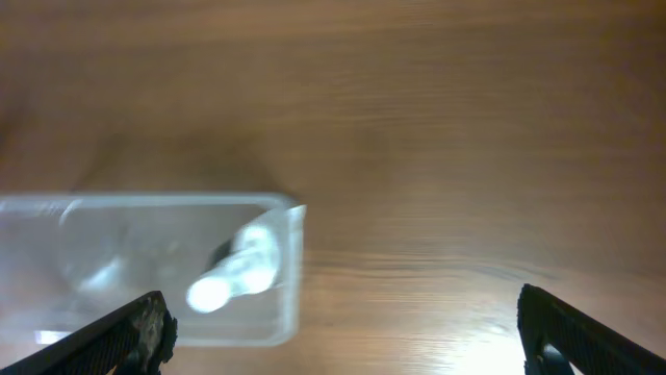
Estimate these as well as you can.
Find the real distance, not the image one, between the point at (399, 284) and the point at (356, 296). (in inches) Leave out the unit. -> 2.0
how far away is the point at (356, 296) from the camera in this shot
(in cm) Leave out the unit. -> 38.5
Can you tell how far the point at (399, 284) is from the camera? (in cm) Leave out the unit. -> 38.0
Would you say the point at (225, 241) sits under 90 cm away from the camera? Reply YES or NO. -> YES.
